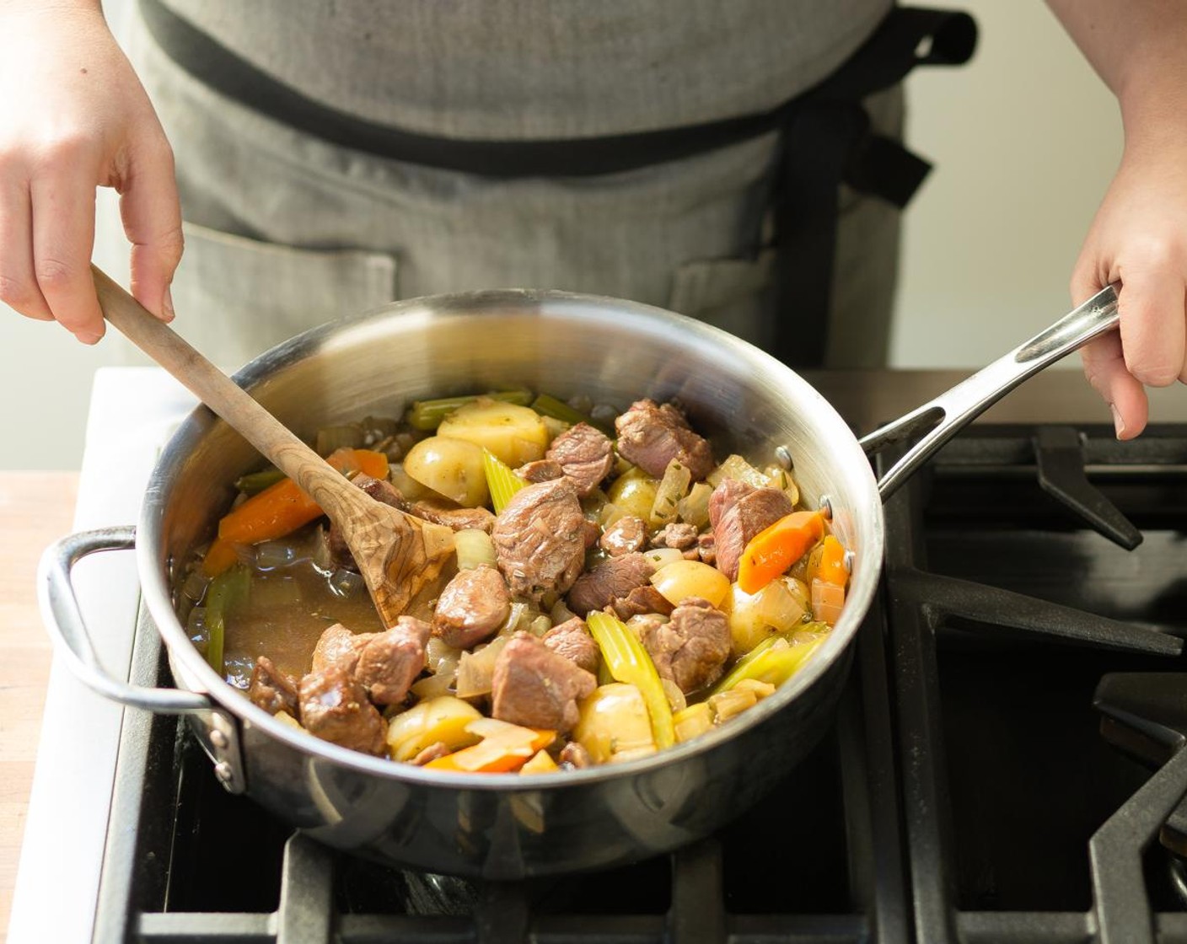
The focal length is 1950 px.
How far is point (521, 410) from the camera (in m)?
0.84
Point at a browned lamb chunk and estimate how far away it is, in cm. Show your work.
Location: (541, 539)
Opposite edges: (529, 598), (552, 481)
Apparent size = √((552 − 529)² + (598 − 481)²) = 119 px
Real size ≈ 4.7 cm
Depth = focal length × real size ÷ apparent size = 1950 × 4.7 ÷ 119 = 77.0 cm
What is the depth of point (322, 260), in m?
0.99
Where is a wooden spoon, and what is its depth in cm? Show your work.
Location: (348, 505)
Opposite edges: (92, 270), (426, 583)
Apparent size = √((426 − 92)² + (583 − 270)²) = 458 px
Real size ≈ 17.8 cm
Depth = focal length × real size ÷ apparent size = 1950 × 17.8 ÷ 458 = 75.8 cm
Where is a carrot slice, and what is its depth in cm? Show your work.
Location: (281, 510)
Opposite edges: (203, 562), (381, 453)
Apparent size = √((381 − 203)² + (562 − 453)²) = 209 px
Real size ≈ 8.6 cm
Depth = focal length × real size ÷ apparent size = 1950 × 8.6 ÷ 209 = 80.2 cm
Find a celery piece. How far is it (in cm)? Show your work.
Location: (634, 671)
Opposite edges: (597, 612), (674, 742)
Apparent size = √((674 − 597)² + (742 − 612)²) = 151 px
Real size ≈ 5.7 cm
Depth = focal length × real size ÷ apparent size = 1950 × 5.7 ÷ 151 = 73.6 cm
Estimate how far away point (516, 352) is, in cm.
84.0
